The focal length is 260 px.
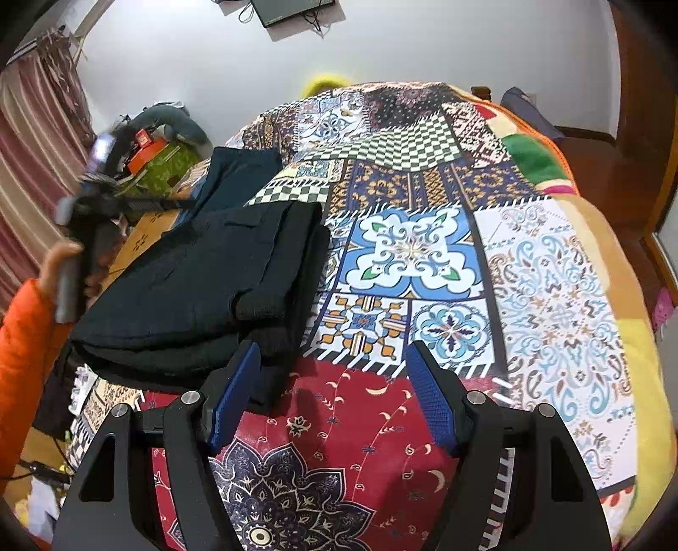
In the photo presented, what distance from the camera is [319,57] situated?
3.425 feet

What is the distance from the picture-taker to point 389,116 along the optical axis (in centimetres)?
52.2

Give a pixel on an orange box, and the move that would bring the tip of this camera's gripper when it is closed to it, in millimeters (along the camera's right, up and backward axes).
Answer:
[146, 155], offset (-1113, 788, -1023)

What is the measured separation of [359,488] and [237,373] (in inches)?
3.84

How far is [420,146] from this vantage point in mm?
413

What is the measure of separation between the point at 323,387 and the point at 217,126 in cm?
182.2

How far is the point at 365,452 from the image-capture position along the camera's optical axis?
12.6 centimetres

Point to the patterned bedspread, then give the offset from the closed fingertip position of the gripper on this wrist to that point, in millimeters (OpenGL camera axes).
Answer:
(423, 254), offset (89, 62, -117)

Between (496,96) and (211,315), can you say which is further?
(496,96)

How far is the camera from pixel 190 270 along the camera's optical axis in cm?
19.0

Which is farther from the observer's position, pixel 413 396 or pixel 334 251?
pixel 334 251

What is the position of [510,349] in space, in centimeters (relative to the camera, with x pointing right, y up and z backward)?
(12.2, -4.7, -14.3)

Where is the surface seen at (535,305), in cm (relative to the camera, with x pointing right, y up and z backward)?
(15.5, -1.9, -15.5)

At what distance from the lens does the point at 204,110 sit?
1.301 meters

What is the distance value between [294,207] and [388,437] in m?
0.187

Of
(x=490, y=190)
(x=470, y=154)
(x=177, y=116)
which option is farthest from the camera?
(x=177, y=116)

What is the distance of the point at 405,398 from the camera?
0.150m

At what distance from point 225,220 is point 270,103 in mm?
1488

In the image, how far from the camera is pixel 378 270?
0.243m
